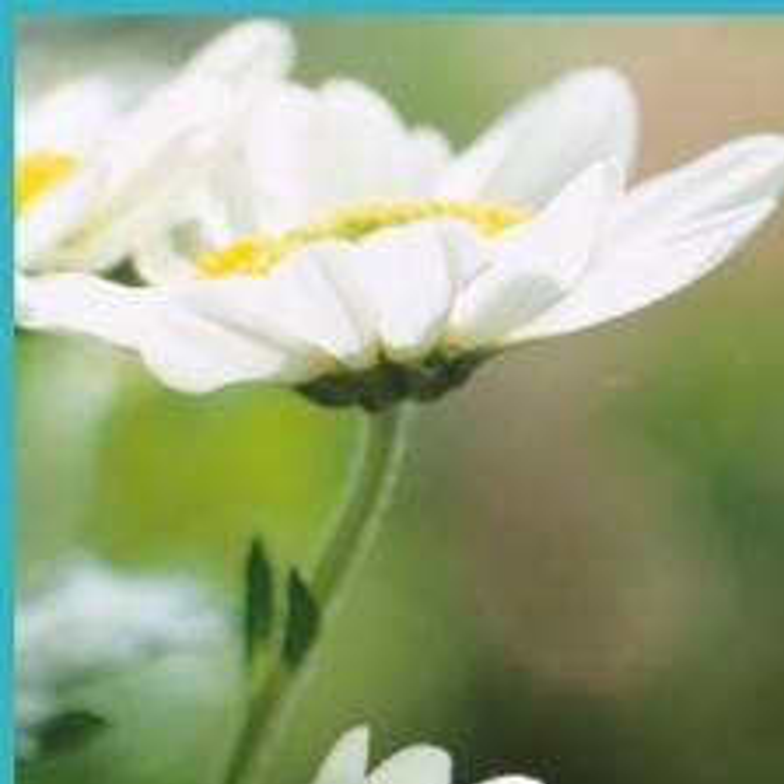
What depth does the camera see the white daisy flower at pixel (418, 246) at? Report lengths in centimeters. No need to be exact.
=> 23
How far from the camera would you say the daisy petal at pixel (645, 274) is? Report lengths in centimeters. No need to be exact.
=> 24
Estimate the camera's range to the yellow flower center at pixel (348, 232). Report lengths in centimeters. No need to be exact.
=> 25
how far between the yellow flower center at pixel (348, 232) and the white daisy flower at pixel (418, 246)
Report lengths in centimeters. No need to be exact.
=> 2
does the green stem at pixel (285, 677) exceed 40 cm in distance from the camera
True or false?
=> false
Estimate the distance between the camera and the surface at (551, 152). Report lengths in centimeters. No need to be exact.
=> 26
